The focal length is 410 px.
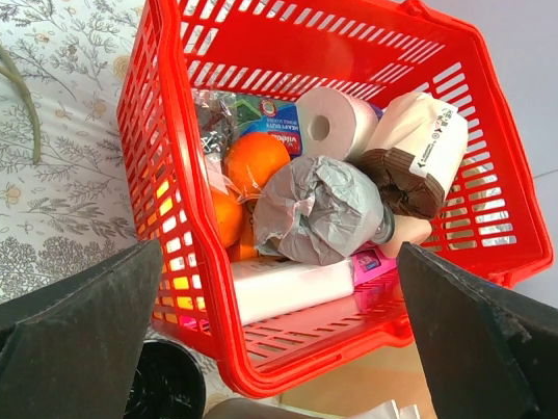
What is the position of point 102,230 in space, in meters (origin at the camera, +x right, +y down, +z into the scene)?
(-0.186, 0.022, 0.430)

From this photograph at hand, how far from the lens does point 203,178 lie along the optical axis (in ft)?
0.774

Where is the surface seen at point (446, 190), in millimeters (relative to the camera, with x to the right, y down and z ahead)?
(196, -22, 472)

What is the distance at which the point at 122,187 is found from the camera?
0.453 metres

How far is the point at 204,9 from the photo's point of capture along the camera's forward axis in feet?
1.156

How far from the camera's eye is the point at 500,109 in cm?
49.4

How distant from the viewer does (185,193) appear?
232 millimetres

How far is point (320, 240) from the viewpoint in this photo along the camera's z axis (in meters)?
0.395

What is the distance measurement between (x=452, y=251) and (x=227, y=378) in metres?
0.425

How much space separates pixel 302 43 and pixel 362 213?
196mm

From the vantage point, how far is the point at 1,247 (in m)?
0.376

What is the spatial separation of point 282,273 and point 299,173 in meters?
0.103

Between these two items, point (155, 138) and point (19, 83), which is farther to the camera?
point (19, 83)

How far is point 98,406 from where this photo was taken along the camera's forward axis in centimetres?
10.2

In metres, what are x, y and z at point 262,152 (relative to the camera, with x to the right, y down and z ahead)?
(-0.017, -0.061, 0.433)

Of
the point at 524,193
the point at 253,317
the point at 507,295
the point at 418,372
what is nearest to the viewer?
the point at 507,295

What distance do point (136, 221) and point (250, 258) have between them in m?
0.128

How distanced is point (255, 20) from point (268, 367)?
0.303m

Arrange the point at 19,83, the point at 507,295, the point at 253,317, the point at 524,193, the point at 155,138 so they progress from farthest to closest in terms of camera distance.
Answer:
1. the point at 524,193
2. the point at 19,83
3. the point at 253,317
4. the point at 155,138
5. the point at 507,295

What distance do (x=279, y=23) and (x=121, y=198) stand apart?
249 mm

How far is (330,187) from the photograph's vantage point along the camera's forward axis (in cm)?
38.1

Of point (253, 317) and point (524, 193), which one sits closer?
point (253, 317)

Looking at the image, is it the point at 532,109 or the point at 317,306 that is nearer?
the point at 317,306
